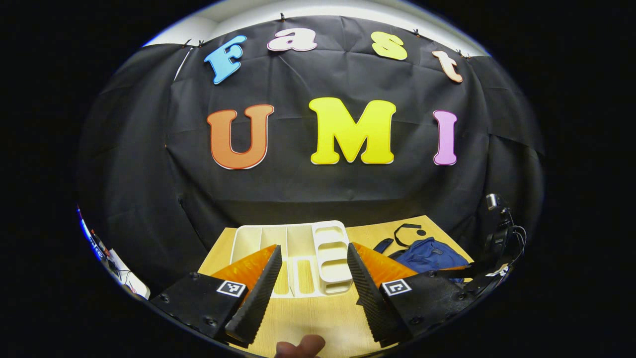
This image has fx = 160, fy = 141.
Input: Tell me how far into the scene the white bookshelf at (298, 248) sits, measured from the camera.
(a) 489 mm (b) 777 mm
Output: a
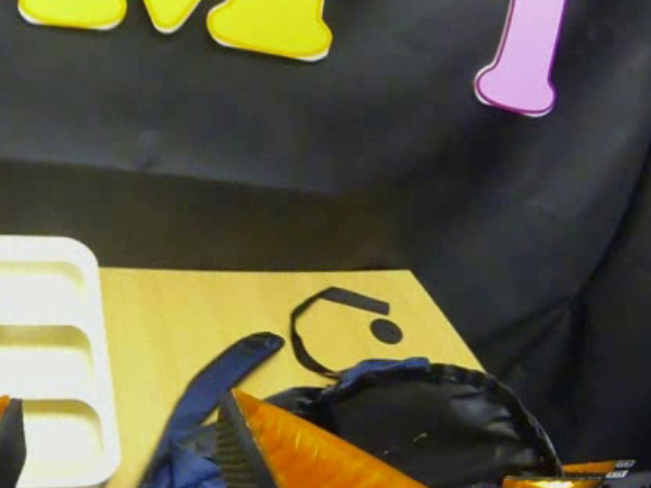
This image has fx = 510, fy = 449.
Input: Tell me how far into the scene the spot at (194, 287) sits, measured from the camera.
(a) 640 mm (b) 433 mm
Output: a
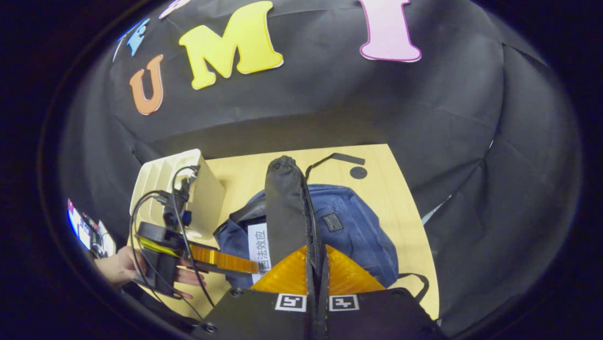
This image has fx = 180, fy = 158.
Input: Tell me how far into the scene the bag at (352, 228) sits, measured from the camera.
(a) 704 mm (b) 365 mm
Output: b
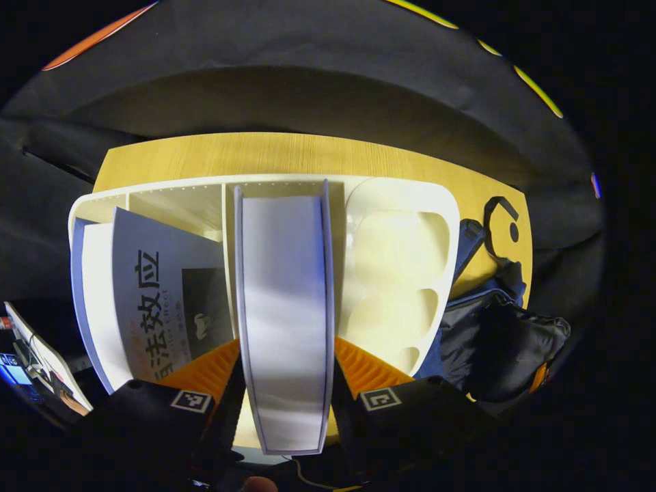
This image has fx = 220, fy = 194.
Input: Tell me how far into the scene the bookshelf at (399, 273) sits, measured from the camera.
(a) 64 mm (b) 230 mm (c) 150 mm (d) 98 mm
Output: c
